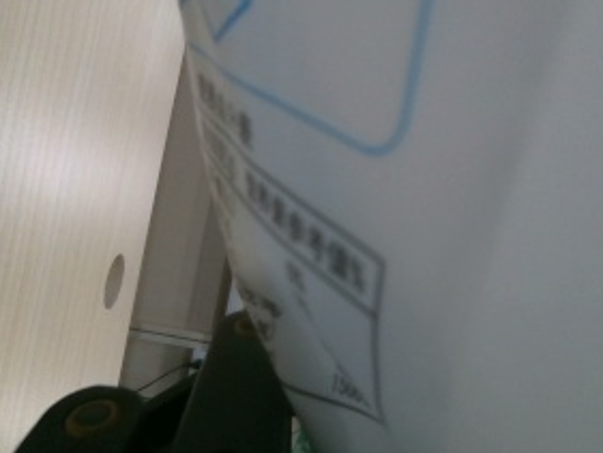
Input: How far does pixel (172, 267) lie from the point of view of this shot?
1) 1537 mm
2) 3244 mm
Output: 1
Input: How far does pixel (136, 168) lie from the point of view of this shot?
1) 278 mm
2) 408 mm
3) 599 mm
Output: 2
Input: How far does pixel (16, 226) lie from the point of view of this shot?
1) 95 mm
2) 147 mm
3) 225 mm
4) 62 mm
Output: 3
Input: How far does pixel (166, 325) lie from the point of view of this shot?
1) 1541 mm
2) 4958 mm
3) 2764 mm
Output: 1
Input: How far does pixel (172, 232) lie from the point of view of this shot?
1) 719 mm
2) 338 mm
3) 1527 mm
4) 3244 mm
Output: 3
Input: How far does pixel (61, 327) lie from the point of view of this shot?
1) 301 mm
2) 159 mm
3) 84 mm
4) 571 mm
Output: 1
